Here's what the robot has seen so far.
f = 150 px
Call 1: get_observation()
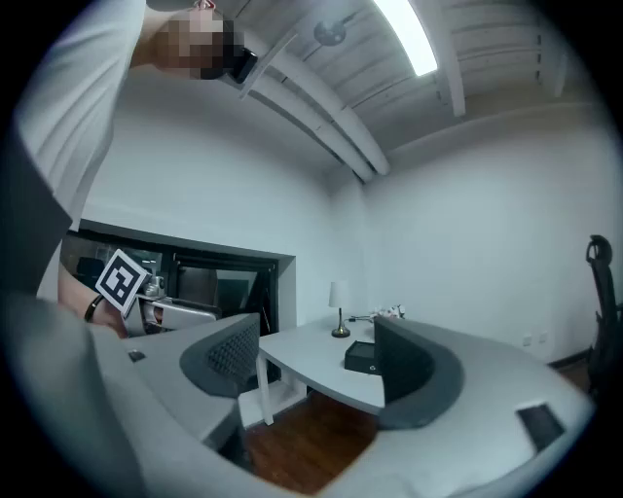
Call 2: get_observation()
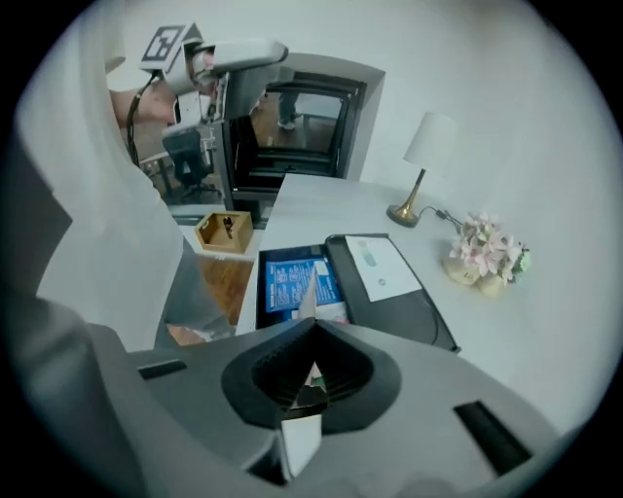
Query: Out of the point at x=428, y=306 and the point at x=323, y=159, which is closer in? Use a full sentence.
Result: Between the point at x=428, y=306 and the point at x=323, y=159, the one closer to the camera is the point at x=428, y=306.
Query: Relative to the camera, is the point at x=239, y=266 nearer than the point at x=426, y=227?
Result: No.
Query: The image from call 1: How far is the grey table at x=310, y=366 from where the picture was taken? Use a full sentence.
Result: The grey table at x=310, y=366 sits 0.54 metres from the camera.
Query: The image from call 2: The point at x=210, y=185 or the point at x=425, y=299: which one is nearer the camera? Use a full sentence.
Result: Of the point at x=210, y=185 and the point at x=425, y=299, the shallower in depth is the point at x=425, y=299.
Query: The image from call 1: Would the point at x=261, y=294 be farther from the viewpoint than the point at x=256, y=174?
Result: Yes.
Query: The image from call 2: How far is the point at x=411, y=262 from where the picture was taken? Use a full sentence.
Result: The point at x=411, y=262 has a depth from the camera of 0.35 metres.
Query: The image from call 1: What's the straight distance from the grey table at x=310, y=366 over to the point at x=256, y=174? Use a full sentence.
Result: The 3D distance between the grey table at x=310, y=366 and the point at x=256, y=174 comes to 1.37 metres.
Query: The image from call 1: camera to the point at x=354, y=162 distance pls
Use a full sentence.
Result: The photo places the point at x=354, y=162 at a depth of 1.43 metres.
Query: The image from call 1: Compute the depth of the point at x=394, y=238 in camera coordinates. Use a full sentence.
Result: In camera coordinates, the point at x=394, y=238 has a depth of 1.43 metres.
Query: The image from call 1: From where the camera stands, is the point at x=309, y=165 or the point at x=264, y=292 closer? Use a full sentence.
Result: From the camera's viewpoint, the closer of the point at x=309, y=165 and the point at x=264, y=292 is the point at x=264, y=292.
